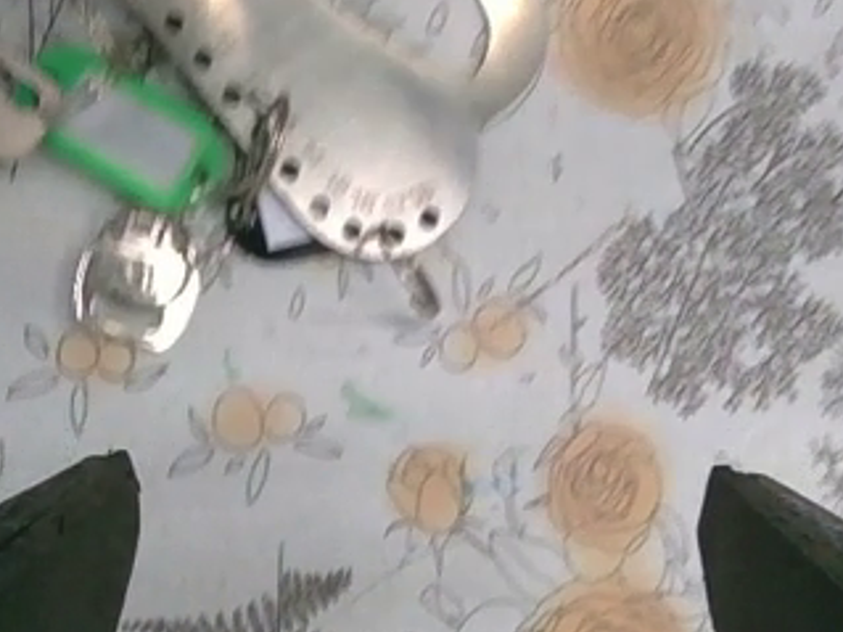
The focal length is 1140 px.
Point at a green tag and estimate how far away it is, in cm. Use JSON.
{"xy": [138, 138], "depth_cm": 24.2}
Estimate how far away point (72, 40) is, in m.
0.25
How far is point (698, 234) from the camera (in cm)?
26.3
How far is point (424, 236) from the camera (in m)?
0.25
